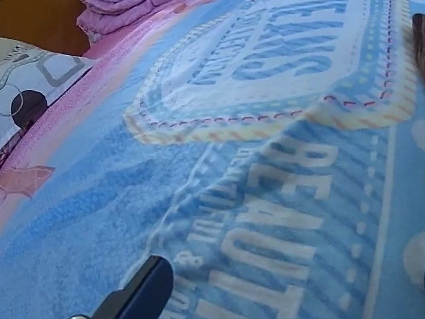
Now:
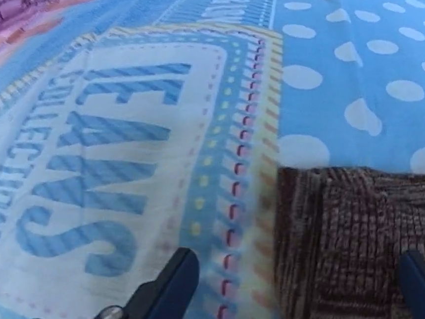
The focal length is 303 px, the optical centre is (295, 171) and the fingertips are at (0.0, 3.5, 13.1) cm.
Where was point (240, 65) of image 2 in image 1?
out of view
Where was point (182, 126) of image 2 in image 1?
[351, 20]
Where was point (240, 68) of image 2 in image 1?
out of view
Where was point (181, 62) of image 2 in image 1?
out of view
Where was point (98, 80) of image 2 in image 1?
[282, 10]
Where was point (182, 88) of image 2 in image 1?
[346, 6]
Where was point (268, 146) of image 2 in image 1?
[405, 22]
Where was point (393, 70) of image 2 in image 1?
out of view
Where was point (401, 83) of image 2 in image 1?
out of view
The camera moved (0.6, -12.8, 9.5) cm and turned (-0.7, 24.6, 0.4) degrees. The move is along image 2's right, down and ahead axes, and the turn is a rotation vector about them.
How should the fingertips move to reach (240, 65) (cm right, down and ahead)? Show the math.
In image 1: out of view, so can't triangulate
Estimated depth ≈ 21.8 cm
Right of the camera ≈ -4.2 cm
Down from the camera ≈ -8.1 cm
Offset = (right, down, depth) - fingertips = (-4.2, -8.1, 21.8) - (0.0, 3.5, 13.1) = (-4.2, -11.6, 8.7) cm
Would the fingertips close on that exact spot? no
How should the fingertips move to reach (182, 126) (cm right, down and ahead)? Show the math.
In image 1: (351, 20)
Lens distortion: too large to triangulate
Estimated depth ≈ 17.6 cm
Right of the camera ≈ -6.9 cm
Down from the camera ≈ -2.8 cm
Offset = (right, down, depth) - fingertips = (-6.9, -2.8, 17.6) - (0.0, 3.5, 13.1) = (-6.9, -6.3, 4.5) cm
Would the fingertips close on that exact spot? no
